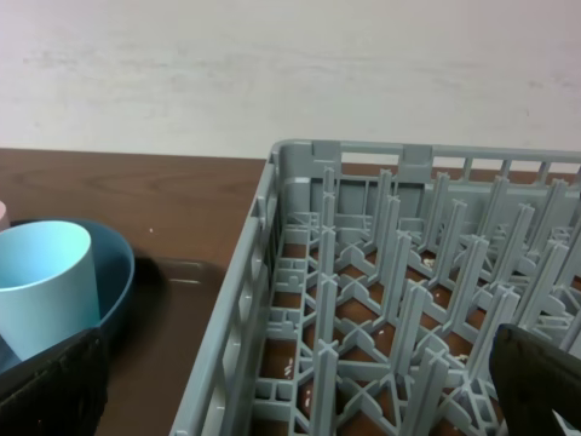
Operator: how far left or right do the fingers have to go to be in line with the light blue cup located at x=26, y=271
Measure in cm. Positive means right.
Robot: -19.4
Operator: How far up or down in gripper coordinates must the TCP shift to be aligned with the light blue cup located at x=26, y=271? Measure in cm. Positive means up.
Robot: -8.4
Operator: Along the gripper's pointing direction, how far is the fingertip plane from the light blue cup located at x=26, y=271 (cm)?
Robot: 16.9
